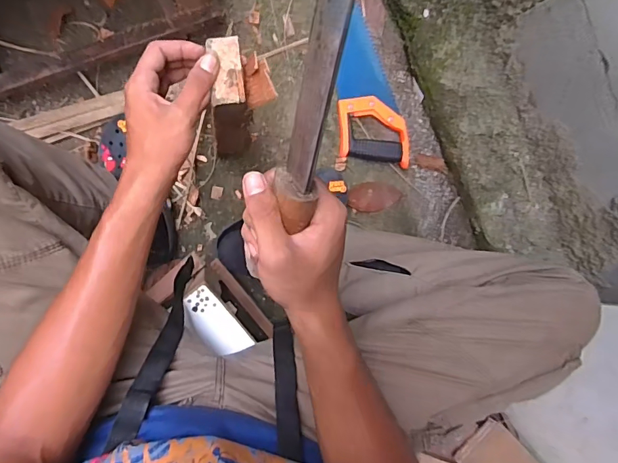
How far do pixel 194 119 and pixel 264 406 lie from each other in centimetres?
29.3

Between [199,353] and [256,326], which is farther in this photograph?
[256,326]

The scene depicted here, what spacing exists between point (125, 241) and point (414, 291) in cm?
36.4

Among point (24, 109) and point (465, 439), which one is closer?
point (24, 109)

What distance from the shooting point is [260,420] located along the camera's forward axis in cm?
43.0

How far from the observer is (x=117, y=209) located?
353mm

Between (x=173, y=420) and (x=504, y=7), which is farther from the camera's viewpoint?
(x=504, y=7)

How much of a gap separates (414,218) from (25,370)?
674 mm

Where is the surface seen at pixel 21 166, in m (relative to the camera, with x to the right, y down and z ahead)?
(-0.290, -0.065, 0.406)

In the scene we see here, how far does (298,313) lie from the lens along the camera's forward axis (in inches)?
12.98

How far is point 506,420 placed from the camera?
86.4 cm

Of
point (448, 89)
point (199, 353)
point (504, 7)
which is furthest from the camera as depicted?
point (448, 89)

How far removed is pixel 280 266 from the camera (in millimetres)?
298

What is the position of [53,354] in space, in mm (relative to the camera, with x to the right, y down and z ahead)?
(-206, 99, 325)

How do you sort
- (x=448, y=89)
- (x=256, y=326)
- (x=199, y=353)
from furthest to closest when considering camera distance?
1. (x=448, y=89)
2. (x=256, y=326)
3. (x=199, y=353)

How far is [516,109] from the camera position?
0.748 m

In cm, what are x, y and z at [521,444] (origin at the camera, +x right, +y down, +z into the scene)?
(38.5, 39.4, 84.4)

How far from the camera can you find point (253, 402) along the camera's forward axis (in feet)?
1.451

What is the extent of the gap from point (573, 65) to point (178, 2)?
557mm

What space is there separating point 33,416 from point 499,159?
751mm

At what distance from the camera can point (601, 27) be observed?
566mm

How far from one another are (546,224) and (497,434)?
397mm

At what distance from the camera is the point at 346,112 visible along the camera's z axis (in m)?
0.779
